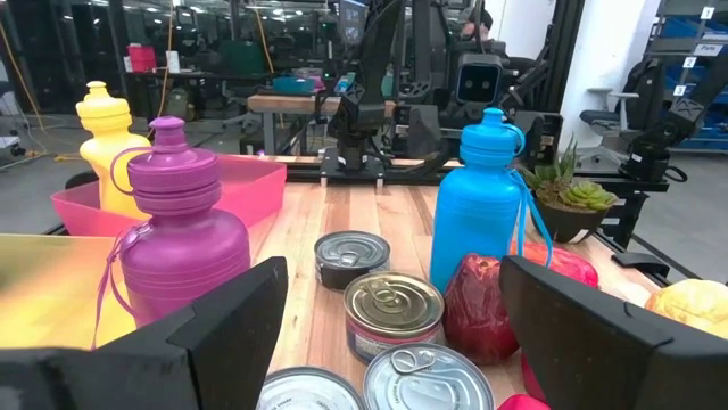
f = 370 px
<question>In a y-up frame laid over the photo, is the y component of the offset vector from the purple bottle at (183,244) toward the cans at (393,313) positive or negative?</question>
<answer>negative</answer>
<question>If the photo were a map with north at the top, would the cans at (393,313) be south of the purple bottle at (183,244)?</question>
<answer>yes</answer>
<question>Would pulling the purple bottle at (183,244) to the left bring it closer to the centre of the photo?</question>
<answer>no</answer>
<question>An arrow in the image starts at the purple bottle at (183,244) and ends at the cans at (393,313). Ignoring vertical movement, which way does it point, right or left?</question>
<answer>right</answer>
